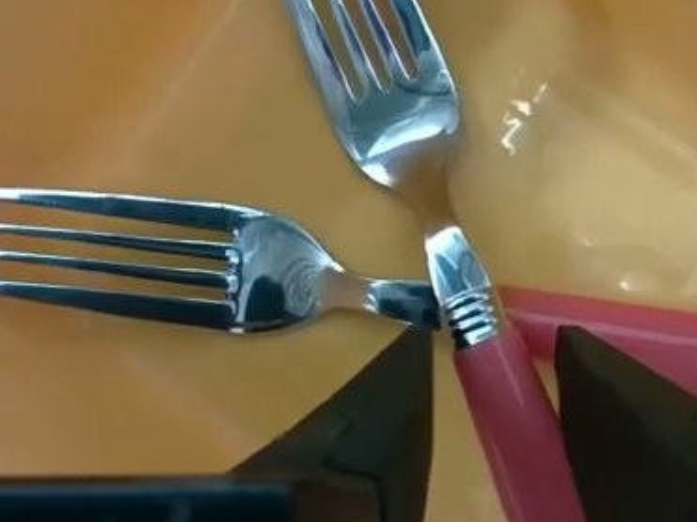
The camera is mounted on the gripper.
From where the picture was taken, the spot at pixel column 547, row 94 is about 116 millimeters away.
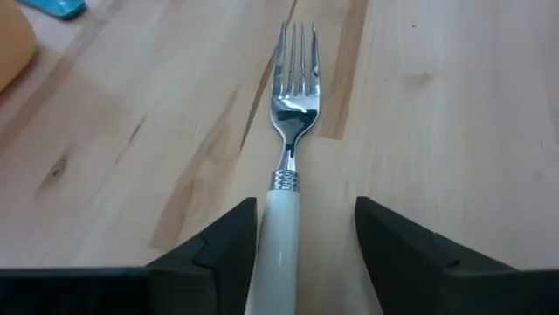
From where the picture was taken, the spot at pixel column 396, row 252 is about 75 millimeters away.
